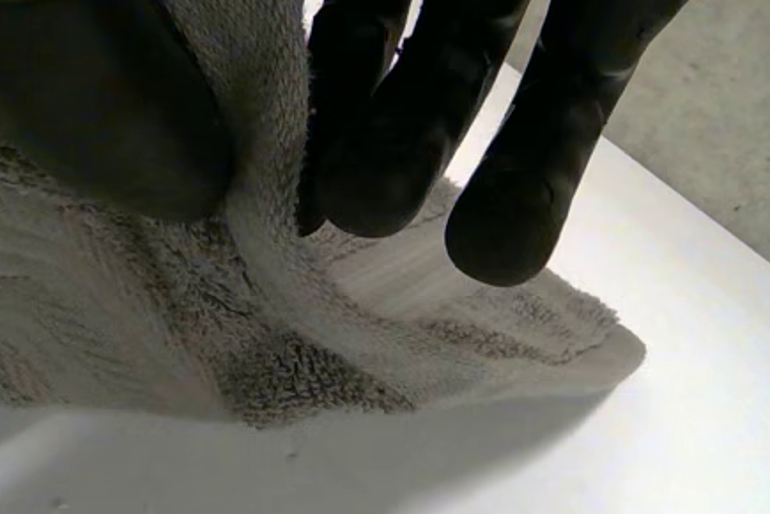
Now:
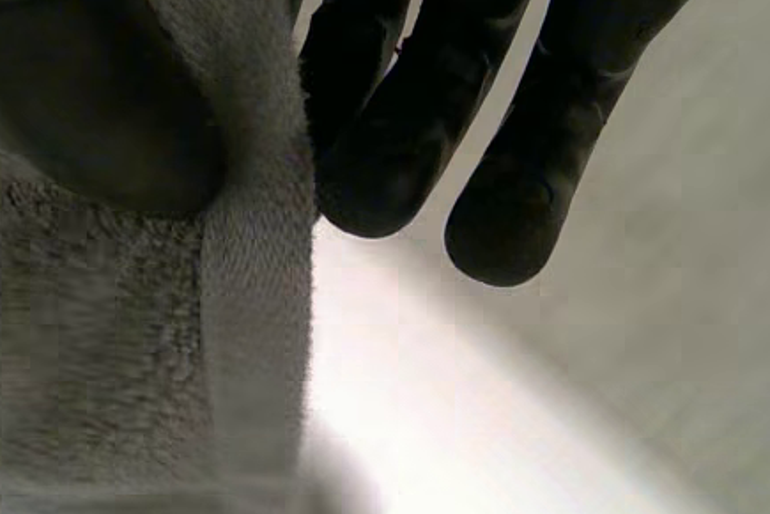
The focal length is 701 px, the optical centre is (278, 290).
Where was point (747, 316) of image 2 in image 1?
out of view
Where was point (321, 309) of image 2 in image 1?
hidden
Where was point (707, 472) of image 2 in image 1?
out of view
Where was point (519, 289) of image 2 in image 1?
[748, 131]
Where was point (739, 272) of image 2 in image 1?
out of view
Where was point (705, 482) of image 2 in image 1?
out of view
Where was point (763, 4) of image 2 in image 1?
out of view
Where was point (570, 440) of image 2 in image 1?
out of view
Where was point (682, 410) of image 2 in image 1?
out of view
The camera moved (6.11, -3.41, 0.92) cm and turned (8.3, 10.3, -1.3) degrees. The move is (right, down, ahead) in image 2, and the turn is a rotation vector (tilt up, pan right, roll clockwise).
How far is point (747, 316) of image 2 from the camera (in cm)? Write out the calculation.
Same point in image 1: out of view, so can't triangulate
Estimated depth ≈ 55.5 cm
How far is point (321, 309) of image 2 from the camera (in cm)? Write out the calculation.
Same point in image 1: hidden, so can't triangulate
Estimated depth ≈ 52.0 cm
